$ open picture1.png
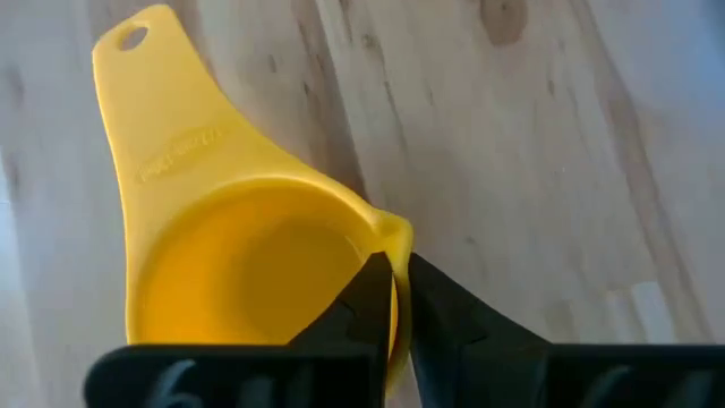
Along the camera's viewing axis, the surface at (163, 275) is ten centimetres out.
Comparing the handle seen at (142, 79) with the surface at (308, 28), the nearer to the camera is the handle seen at (142, 79).
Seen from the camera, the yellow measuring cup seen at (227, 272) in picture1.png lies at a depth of eleven centimetres.
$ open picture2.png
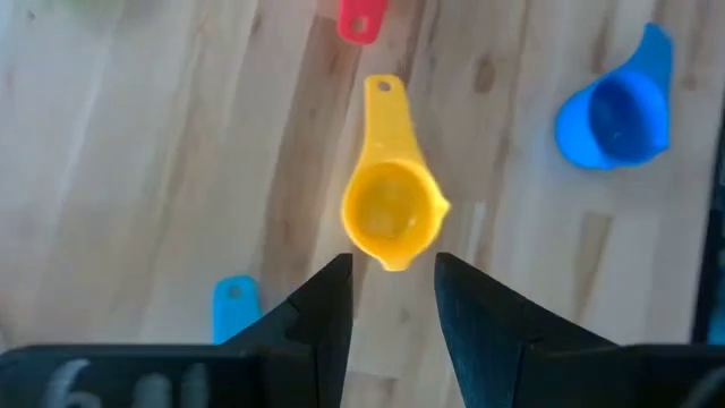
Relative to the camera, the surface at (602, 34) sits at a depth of thirty-four centimetres.
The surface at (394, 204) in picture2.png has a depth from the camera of thirty centimetres.
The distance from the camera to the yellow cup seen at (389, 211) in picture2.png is twenty-nine centimetres.
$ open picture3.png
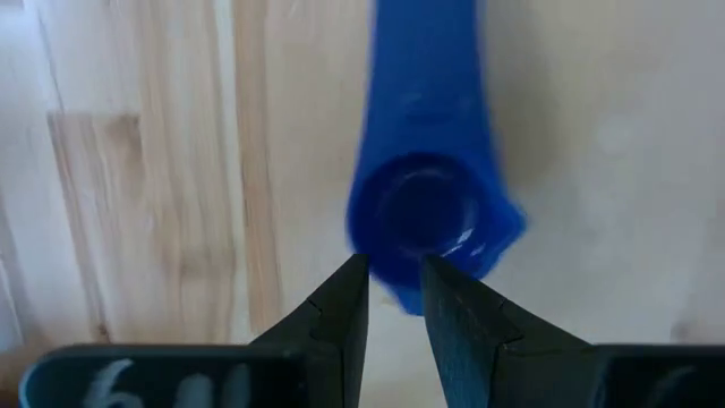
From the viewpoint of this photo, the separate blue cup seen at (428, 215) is thirteen centimetres away.
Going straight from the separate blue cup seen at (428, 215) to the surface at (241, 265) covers nine centimetres.
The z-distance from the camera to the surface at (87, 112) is fifteen centimetres.
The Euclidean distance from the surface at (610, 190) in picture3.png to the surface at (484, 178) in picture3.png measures five centimetres.
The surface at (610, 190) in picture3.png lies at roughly thirteen centimetres from the camera.
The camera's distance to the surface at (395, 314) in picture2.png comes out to twenty-nine centimetres.
